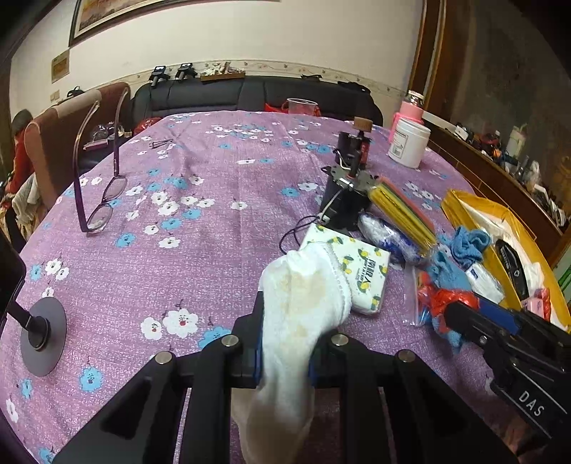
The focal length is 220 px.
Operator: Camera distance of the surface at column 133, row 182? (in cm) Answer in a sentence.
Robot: Seen from the camera, the surface at column 133, row 182 lies at a depth of 25.8 cm.
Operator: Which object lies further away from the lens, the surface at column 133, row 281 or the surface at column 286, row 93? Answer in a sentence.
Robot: Of the surface at column 133, row 281 and the surface at column 286, row 93, the more remote from the camera is the surface at column 286, row 93.
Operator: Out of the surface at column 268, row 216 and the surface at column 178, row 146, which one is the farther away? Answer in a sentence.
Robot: Between the surface at column 178, row 146 and the surface at column 268, row 216, the one that lies farther from the camera is the surface at column 178, row 146.
